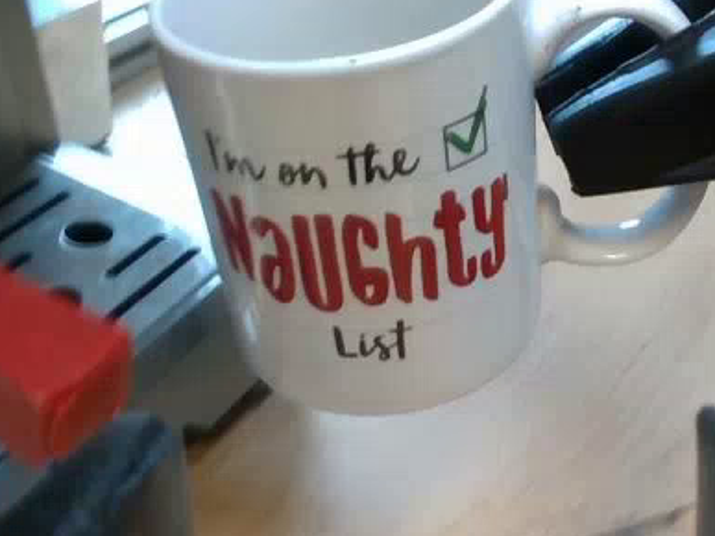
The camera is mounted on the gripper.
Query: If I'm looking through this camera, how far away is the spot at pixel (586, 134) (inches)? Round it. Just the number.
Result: 10
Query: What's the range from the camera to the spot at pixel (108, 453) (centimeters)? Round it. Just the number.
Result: 11
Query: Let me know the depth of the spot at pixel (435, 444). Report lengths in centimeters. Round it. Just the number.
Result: 44
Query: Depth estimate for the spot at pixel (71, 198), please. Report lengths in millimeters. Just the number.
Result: 458
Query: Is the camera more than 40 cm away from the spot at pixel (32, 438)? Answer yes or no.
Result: no
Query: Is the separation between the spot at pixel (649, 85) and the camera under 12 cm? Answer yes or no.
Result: no
